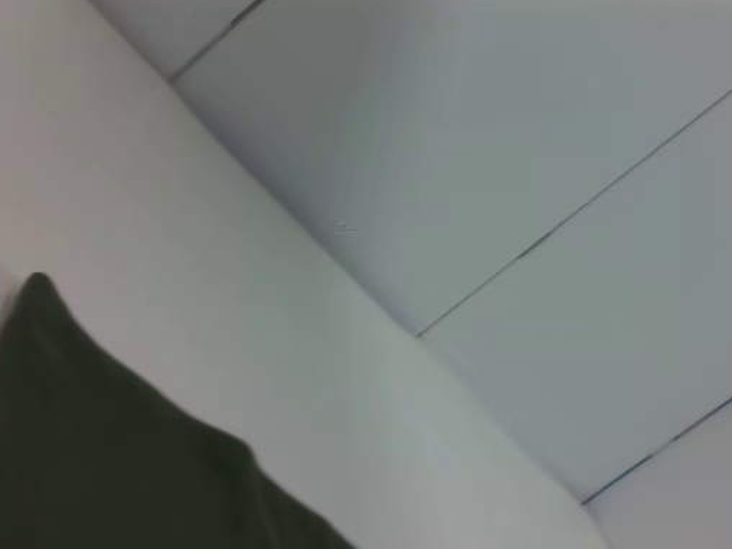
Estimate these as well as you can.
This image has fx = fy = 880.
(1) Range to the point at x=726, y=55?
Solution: 879 mm
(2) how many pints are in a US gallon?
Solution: There are 8 US pints in a US gallon.
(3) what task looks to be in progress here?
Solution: Can't tell, no clear task is visible in this frame.
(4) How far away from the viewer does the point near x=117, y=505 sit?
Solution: 337 mm
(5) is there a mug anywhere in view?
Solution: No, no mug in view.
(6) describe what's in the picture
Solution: A tilted, slightly blurry view of plain white and pale grey surfaces with thin dark seams, plus a dark greenish shape with a soft uneven edge at the bottom left.
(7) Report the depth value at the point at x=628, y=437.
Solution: 1077 mm
